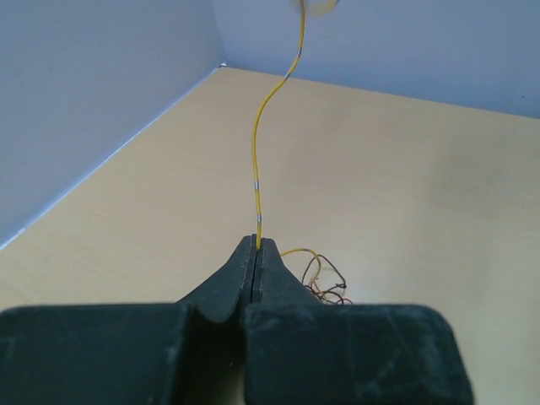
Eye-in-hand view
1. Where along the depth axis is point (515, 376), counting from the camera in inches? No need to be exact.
about 12 inches
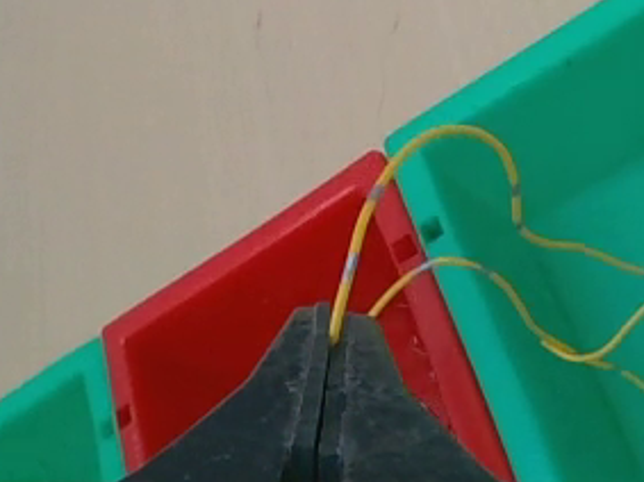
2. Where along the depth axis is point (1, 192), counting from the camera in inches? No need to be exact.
about 20 inches
